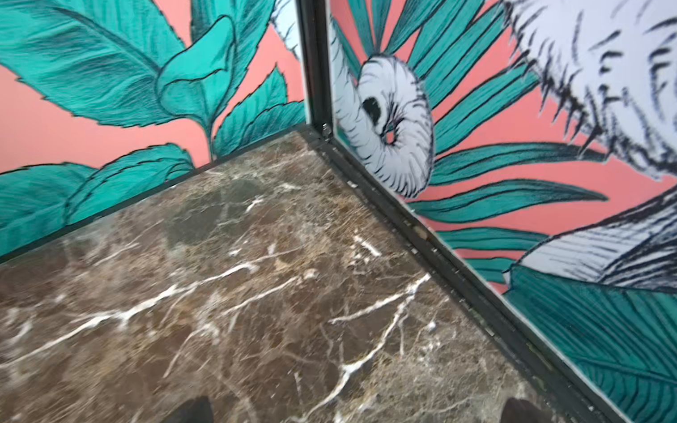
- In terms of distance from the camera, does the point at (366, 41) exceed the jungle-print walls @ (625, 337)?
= yes
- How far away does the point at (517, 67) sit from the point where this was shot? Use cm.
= 23.2
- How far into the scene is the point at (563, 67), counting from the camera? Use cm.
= 20.4
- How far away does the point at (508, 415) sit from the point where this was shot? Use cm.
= 7.9
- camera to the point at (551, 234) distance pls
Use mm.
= 258
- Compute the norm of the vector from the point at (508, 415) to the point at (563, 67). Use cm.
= 21.7
